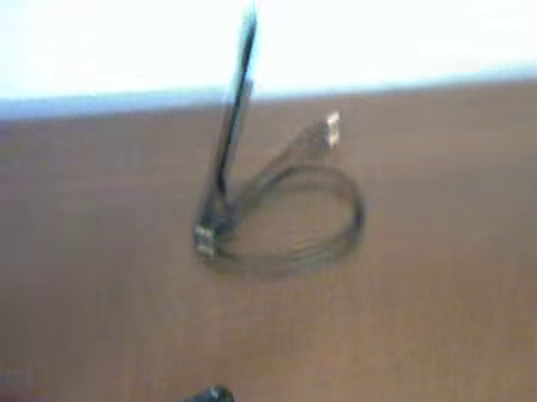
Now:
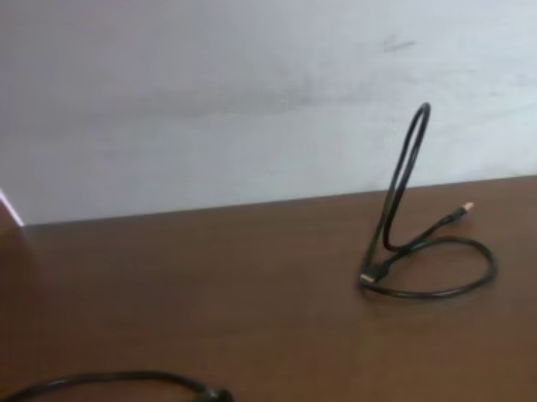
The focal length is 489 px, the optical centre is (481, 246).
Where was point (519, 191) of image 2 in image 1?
[395, 104]
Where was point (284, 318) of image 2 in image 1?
[97, 293]
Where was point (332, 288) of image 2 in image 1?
[160, 247]
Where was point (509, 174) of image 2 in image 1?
[385, 78]
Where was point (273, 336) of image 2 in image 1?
[83, 321]
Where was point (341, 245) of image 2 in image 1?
[172, 179]
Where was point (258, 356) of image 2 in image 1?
[63, 351]
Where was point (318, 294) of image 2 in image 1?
[142, 256]
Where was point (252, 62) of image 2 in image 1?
out of view
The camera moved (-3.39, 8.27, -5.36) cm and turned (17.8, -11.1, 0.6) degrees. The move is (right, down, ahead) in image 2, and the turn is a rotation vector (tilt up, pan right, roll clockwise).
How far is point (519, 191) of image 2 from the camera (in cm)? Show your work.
Match in image 1: (395, 104)
Lens distortion: small
Corrected for the turn = (395, 104) rotated by (-17.8, 11.1, -0.6) degrees = (492, 261)
Disparity in y = 261 - 191 = 70 px
Pixels from centre = 261 - 246 = 15 px
Depth = (focal length · move down - pixels from centre · move ahead) / disparity = (489 · 8.27 - 15 · (-5.36)) / 70 = (4044.03 - (-80.4)) / 70 = 4124.43 / 70 = 58.9 cm
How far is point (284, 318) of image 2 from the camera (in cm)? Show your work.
Match in image 1: (97, 293)
Lens distortion: too large to triangulate
Depth ≈ 40.6 cm
